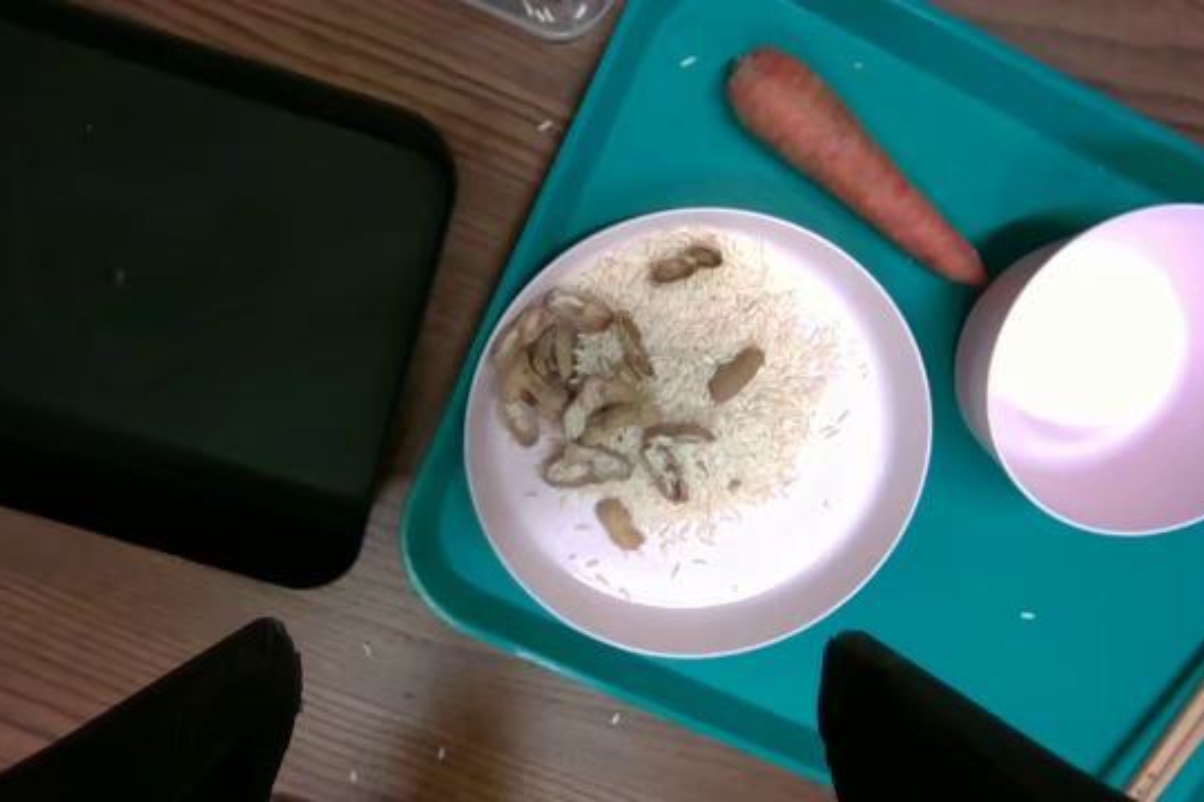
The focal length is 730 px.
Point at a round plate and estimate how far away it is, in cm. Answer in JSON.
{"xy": [701, 600], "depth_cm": 32.1}
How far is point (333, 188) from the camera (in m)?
0.29
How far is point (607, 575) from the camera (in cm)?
31.9
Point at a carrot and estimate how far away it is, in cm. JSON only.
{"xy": [794, 112], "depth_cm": 25.7}
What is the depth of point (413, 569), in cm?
30.7
